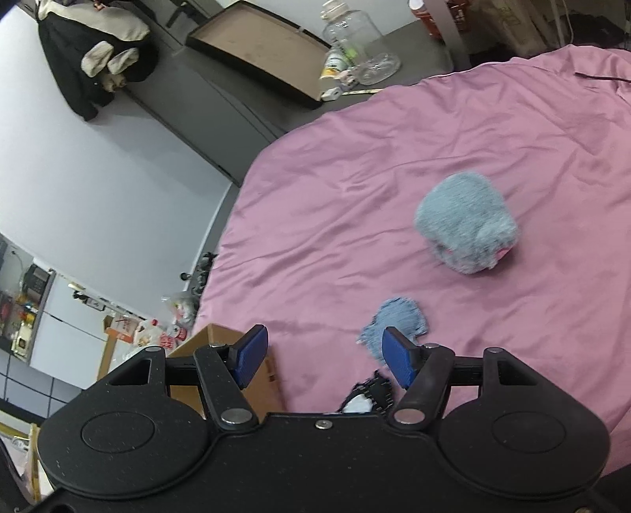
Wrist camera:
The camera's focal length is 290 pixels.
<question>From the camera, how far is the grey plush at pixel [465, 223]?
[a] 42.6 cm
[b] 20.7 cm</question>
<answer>b</answer>
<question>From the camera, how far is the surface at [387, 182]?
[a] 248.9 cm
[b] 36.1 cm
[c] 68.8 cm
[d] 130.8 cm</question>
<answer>b</answer>
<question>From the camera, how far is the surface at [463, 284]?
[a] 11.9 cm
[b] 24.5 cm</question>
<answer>b</answer>
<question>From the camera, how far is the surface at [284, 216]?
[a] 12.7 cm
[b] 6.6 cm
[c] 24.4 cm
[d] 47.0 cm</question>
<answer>d</answer>
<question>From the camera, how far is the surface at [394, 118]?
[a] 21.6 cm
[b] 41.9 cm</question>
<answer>b</answer>
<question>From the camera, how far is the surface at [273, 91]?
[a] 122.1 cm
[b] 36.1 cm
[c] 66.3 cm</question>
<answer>c</answer>
